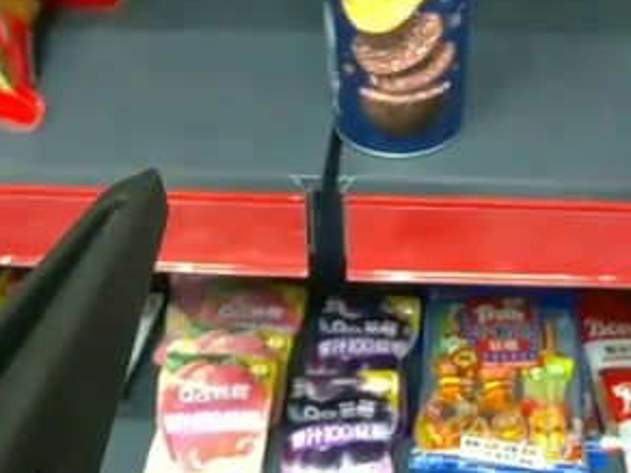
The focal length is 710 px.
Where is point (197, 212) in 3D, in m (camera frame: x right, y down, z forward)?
(-0.054, -0.011, 0.340)

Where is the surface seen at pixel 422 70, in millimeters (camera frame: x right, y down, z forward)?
(47, -72, 304)

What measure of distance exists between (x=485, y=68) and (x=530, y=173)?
0.305 ft

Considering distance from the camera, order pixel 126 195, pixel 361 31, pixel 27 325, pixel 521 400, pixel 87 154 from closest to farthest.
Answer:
pixel 27 325 < pixel 126 195 < pixel 361 31 < pixel 87 154 < pixel 521 400

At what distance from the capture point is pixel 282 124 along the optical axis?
0.366m

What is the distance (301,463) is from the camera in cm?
65.9

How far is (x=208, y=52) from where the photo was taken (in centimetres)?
41.9

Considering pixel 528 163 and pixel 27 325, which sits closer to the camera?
pixel 27 325

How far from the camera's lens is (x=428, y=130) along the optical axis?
326mm

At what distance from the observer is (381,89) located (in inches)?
12.29

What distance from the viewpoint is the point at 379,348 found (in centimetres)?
72.4

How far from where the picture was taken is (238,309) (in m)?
0.773

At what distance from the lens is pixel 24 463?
8.1 cm

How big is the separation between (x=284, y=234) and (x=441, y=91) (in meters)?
0.098

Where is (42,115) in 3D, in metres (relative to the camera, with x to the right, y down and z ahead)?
(-0.143, -0.064, 0.393)

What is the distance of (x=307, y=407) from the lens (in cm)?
69.7

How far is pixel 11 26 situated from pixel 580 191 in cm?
31.8

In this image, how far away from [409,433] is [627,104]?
0.408 meters

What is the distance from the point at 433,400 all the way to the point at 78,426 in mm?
599

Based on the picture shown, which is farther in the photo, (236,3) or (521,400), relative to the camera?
(521,400)

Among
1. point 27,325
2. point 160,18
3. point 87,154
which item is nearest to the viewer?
point 27,325

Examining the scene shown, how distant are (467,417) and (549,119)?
376 mm

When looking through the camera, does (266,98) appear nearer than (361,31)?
No
